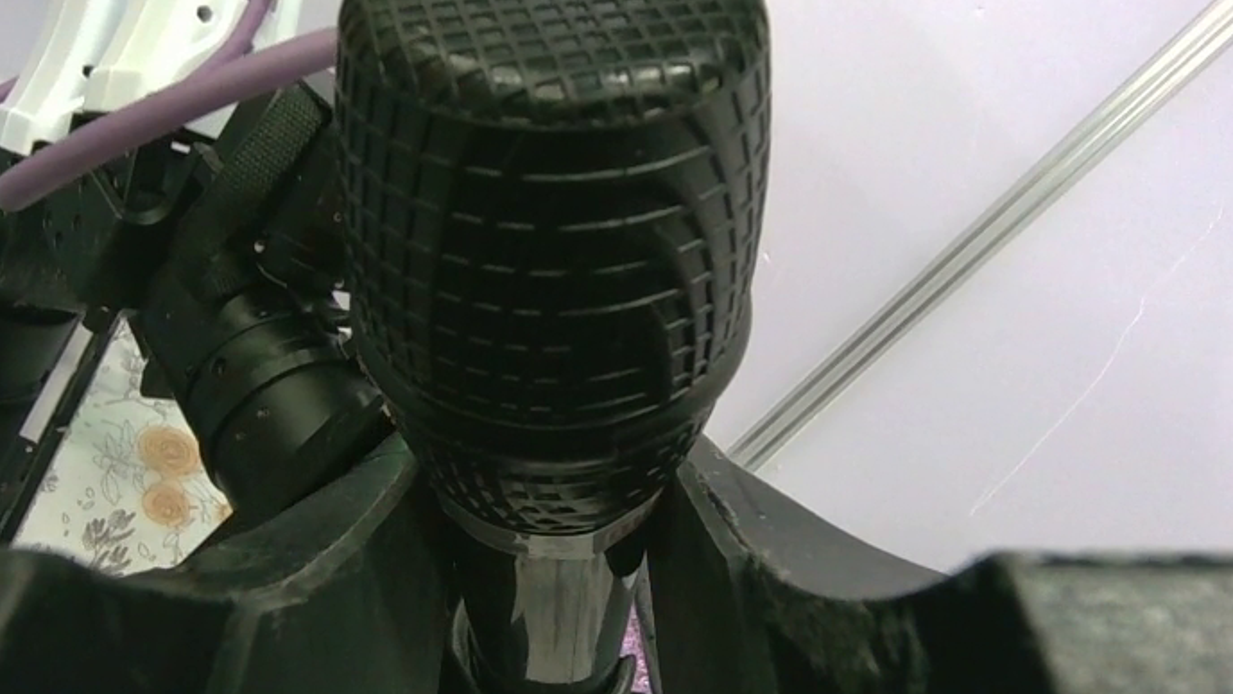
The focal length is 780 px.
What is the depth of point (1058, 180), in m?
0.819
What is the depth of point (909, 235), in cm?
86.0
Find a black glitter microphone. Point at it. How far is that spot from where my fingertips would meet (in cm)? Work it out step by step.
Where the fingertips would meet: pixel (548, 416), depth ~ 14.9 cm
Black glitter microphone: pixel (552, 110), depth ~ 6.5 cm
Ahead = object depth - fingertip depth = 6.5 - 14.9 = -8.4 cm
Right of the fingertips ~ 0.1 cm
Down from the fingertips ~ -3.6 cm
Straight-line distance = sqrt(ahead**2 + right**2 + down**2) = sqrt((-8.4)**2 + 0.1**2 + (-3.6)**2) = 9.1 cm
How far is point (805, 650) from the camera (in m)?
0.050
